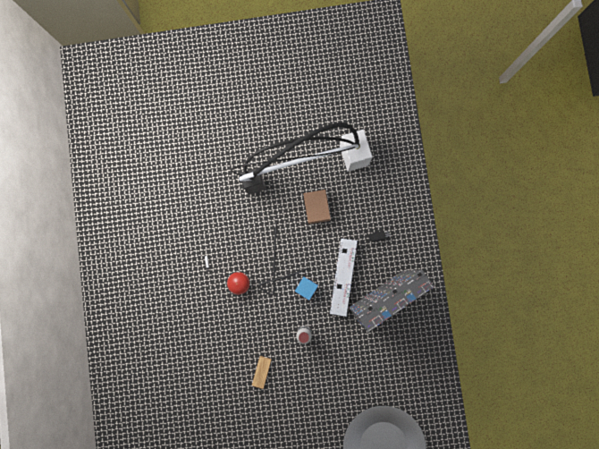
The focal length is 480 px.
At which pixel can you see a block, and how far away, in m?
[306, 288], 1.446 m

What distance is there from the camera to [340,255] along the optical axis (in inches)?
57.78

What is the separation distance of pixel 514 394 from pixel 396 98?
1.63m

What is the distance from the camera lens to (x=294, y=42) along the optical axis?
62.24 inches

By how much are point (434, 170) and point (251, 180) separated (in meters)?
1.34

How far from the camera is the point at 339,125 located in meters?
1.29

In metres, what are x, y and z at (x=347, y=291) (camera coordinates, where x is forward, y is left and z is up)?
(1.456, -0.145, -0.202)

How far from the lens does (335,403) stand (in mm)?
1457

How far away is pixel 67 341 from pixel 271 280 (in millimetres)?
622

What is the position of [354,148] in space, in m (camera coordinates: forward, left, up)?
(1.386, -0.157, 0.219)

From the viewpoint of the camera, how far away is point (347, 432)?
4.690 ft

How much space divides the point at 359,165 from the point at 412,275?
412 mm

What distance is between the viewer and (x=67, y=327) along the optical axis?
4.580 ft

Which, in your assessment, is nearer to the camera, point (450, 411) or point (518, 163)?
point (450, 411)

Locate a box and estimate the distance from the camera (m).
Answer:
(391, 298), 1.210 m

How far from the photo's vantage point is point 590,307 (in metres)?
2.37

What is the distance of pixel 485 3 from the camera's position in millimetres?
2550

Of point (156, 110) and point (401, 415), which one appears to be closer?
point (401, 415)

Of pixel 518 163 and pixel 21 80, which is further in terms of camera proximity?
pixel 518 163
